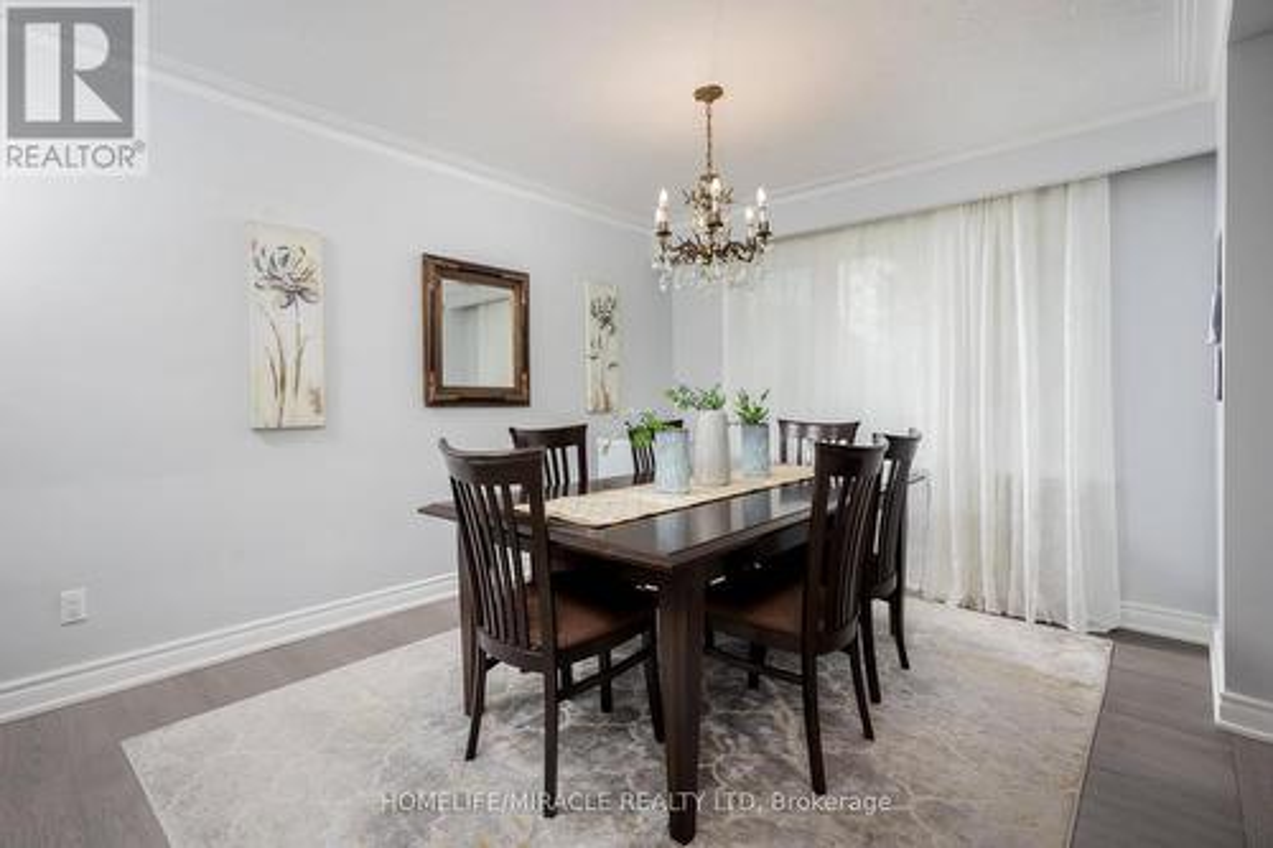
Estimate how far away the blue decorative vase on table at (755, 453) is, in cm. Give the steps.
Edge pixels: (755, 424), (756, 476)
Physical span ≈ 23.5 cm
Span in pixels = √((756 − 755)² + (476 − 424)²) = 52 px
Focal length ≈ 600 px
Depth = focal length × physical span ÷ span in pixels = 600 × 23.5 ÷ 52 = 271.2 cm
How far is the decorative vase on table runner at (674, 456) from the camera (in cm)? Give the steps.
Edge pixels: (671, 427), (673, 494)
Physical span ≈ 25.2 cm
Span in pixels = √((673 − 671)² + (494 − 427)²) = 67 px
Depth = focal length × physical span ÷ span in pixels = 600 × 25.2 ÷ 67 = 225.7 cm
